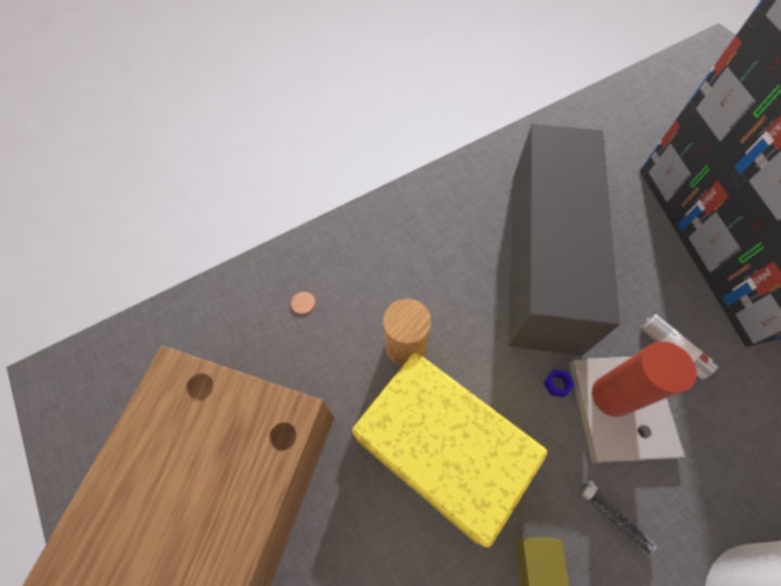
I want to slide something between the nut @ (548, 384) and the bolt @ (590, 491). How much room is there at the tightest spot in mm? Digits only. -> 53
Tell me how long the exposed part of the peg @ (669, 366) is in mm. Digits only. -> 69
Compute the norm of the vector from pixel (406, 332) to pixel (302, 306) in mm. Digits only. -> 99
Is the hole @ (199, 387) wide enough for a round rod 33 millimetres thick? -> no
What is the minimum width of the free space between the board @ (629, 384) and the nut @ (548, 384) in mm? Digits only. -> 3
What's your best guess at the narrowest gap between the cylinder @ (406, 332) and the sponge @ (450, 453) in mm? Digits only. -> 4
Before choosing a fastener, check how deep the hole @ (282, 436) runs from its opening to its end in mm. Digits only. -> 12
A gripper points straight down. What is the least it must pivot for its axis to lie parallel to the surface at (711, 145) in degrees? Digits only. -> 0
